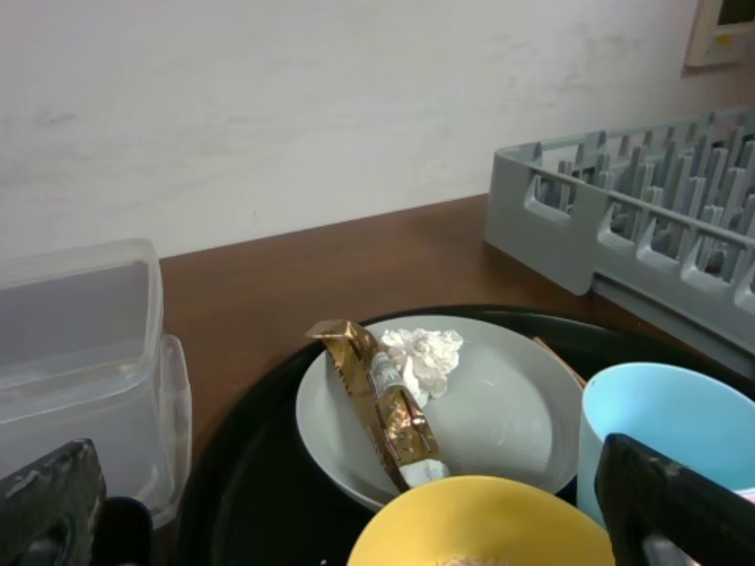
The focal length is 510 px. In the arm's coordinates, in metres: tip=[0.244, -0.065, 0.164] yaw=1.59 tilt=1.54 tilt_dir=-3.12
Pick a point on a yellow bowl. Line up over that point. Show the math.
Yellow bowl: at (472, 519)
Going straight down, the gripper lands: below the picture
Gap right in the picture ~ 0.049 m
Gap up in the picture ~ 0.087 m
Picture right, in the arm's axes = (cos(yaw), sin(yaw)) = (cos(1.59), sin(1.59)) = (-0.019, 1.000)
Picture up, in the arm's axes = (-sin(yaw), cos(yaw)) = (-1.000, -0.019)
Move = gap right * picture right + gap up * picture up = 0.049 * (-0.019, 1.000) + 0.087 * (-1.000, -0.019) = (-0.088, 0.047) m
Target = tip + move = (0.244, -0.065) + (-0.088, 0.047) = (0.156, -0.018) m
Distance to move = sqrt((-0.088)**2 + 0.047**2) = 0.100 m
Lined up before the move (within 0.02 m)? 0.100 >= 0.02, so no
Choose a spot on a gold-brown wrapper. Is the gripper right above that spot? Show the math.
Gold-brown wrapper: at (392, 417)
Going straight down, the gripper lands: below the picture
Gap right in the picture ~ 0.016 m
Gap up in the picture ~ 0.163 m
Picture right, in the arm's axes = (cos(yaw), sin(yaw)) = (cos(1.59), sin(1.59)) = (-0.019, 1.000)
Picture up, in the arm's axes = (-sin(yaw), cos(yaw)) = (-1.000, -0.019)
Move = gap right * picture right + gap up * picture up = 0.016 * (-0.019, 1.000) + 0.163 * (-1.000, -0.019) = (-0.163, 0.013) m
Target = tip + move = (0.244, -0.065) + (-0.163, 0.013) = (0.081, -0.052) m
Distance to move = sqrt((-0.163)**2 + 0.013**2) = 0.164 m
Lined up (within 0.02 m)? 0.164 >= 0.02, so no
